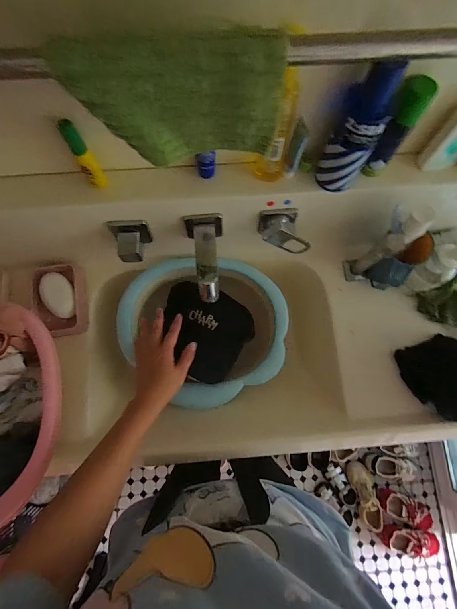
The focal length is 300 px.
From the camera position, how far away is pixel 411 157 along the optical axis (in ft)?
1.456

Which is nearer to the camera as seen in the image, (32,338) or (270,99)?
(270,99)

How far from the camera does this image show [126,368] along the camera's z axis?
0.584 m

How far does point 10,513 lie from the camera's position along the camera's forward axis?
14.77 inches

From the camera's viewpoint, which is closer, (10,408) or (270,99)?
(270,99)

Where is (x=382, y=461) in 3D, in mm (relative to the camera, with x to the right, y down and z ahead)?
(630, 643, 1227)

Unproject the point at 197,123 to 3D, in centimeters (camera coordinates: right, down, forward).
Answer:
(-2.8, -16.8, 27.8)

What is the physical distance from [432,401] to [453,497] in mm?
1064

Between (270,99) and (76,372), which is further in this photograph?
(76,372)

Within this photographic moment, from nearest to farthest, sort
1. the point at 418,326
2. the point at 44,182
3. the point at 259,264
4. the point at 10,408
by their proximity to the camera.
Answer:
the point at 10,408 → the point at 44,182 → the point at 418,326 → the point at 259,264

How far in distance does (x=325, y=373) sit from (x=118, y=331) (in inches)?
15.81

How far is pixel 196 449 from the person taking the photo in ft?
1.659

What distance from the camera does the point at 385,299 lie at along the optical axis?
0.570 m

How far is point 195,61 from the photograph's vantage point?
227 millimetres

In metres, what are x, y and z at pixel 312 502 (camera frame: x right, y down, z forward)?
(0.139, 0.326, 0.492)

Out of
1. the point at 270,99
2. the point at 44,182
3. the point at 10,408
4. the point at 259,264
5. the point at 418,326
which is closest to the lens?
the point at 270,99

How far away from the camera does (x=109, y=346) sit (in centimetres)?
57.1

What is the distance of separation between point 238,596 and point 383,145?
498 mm

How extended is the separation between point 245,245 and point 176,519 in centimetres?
54.7

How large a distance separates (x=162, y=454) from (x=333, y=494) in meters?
1.040

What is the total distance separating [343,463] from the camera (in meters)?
1.241

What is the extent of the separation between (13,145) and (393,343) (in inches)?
27.51

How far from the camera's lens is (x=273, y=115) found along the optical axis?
269 mm
